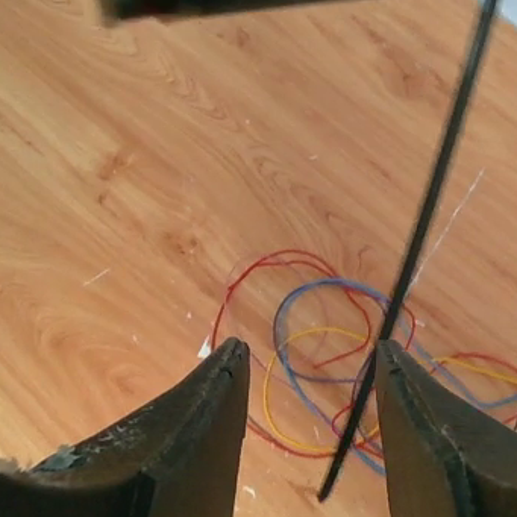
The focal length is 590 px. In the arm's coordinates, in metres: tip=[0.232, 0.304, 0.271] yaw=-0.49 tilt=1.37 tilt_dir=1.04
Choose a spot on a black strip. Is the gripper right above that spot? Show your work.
Black strip: pixel (328, 484)
Where the gripper would land: (236, 496)
Error right in the picture: about 0.058 m
Error up in the picture: about 0.008 m
Picture right, in the arm's axes = (cos(yaw), sin(yaw)) = (cos(-0.49), sin(-0.49)) = (0.882, -0.471)
Picture up, in the arm's axes = (-sin(yaw), cos(yaw)) = (0.471, 0.882)
Move = error right * picture right + error up * picture up = 0.058 * (0.882, -0.471) + 0.008 * (0.471, 0.882) = (0.055, -0.020) m
Target = tip + move = (0.232, 0.304) + (0.055, -0.020) = (0.287, 0.284) m
Distance to move = sqrt(0.055^2 + (-0.020)^2) = 0.059 m
Lined up (within 0.02 m)? 0.059 >= 0.02, so no
